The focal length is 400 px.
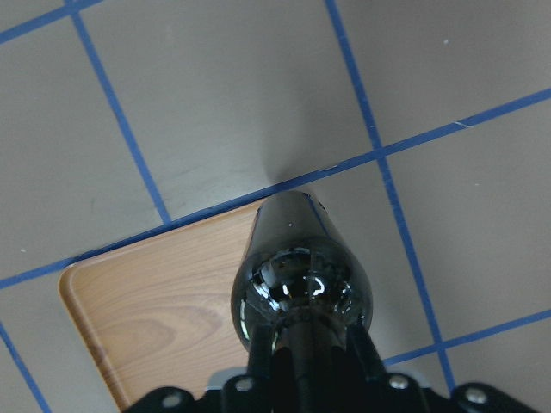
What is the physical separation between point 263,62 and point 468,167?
0.241 meters

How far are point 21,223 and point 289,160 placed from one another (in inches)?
12.08

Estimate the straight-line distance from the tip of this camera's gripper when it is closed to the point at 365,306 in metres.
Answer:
0.049

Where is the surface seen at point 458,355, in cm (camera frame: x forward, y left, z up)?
(47.1, -21.2, -17.8)

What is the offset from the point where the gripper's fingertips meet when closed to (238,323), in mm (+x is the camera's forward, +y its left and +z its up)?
(37, 32, 0)

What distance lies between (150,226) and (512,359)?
45.1 cm

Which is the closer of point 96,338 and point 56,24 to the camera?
point 56,24

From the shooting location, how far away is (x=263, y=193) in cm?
43.1

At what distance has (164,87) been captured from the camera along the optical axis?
409mm

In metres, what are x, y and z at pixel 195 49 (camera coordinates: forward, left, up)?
(0.400, 0.085, 0.157)

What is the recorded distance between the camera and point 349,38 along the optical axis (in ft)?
1.300

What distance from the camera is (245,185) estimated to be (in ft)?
1.410

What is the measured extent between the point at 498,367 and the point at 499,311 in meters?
0.073

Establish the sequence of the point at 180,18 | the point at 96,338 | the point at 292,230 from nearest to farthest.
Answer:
the point at 292,230, the point at 180,18, the point at 96,338

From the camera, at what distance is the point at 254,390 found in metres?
0.112

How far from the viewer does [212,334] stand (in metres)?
0.468

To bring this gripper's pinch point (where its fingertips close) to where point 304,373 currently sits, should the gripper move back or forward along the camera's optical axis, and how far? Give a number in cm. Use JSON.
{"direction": "back", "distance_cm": 3.1}

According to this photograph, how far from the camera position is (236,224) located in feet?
1.439

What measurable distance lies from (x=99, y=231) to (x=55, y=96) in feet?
0.489

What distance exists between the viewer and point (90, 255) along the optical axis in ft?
1.474

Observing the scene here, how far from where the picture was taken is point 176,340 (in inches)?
18.51

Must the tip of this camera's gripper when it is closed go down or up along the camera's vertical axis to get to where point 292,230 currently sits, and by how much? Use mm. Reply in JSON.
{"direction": "up", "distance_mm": 44}

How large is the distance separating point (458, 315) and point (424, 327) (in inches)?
1.63

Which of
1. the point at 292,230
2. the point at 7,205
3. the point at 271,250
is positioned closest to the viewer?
the point at 271,250

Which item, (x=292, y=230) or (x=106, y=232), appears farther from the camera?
(x=106, y=232)

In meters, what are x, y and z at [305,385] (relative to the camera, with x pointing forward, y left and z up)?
(0.123, -0.008, -0.056)

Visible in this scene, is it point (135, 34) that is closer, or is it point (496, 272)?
point (135, 34)
